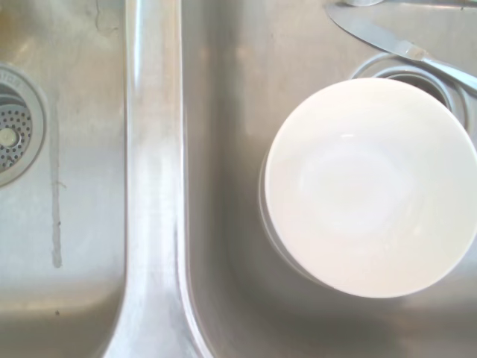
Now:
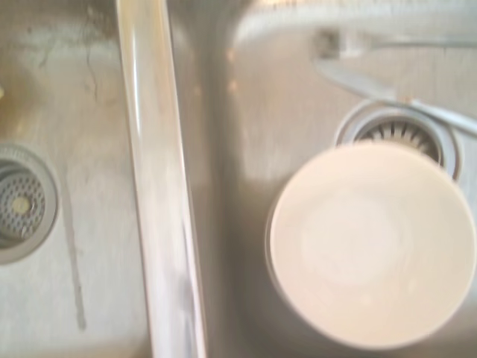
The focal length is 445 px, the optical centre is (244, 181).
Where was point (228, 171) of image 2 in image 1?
[227, 114]
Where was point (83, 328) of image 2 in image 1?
[57, 266]
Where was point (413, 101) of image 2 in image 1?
[424, 57]
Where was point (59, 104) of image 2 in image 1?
[57, 29]
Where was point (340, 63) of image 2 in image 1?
[354, 12]
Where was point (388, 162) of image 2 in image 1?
[399, 100]
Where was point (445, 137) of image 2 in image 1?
[455, 100]
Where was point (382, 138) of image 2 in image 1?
hidden
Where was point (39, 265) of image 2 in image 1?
[18, 195]
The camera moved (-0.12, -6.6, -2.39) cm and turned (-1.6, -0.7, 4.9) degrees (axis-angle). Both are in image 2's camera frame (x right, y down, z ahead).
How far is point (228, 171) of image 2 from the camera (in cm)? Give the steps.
In image 1: (227, 114)
Lens distortion: small
With the camera's turn undone = (227, 114) rotated by (1.6, 0.7, -4.9) degrees = (226, 103)
Disparity in y = 103 - 171 = -68 px
Pixels from centre = 103 - 181 = -78 px
Depth = (focal length × move down - pixels from centre × move ahead) / disparity = (445 × (-6.6) - (-78) × (-2.39)) / (-68) = (-2937 - 186.42) / (-68) = -3123.42 / (-68) = 45.9 cm
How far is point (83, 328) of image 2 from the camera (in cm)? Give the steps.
In image 1: (57, 266)
Lens distortion: small
With the camera's turn undone = (57, 266) rotated by (1.6, 0.7, -4.9) degrees = (72, 268)
Disparity in y = 268 - 328 = -60 px
Pixels from centre = 268 - 181 = 87 px
Depth = (focal length × move down - pixels from centre × move ahead) / disparity = (445 × (-6.6) - 87 × (-2.39)) / (-60) = (-2937 - (-207.93)) / (-60) = -2729.07 / (-60) = 45.5 cm
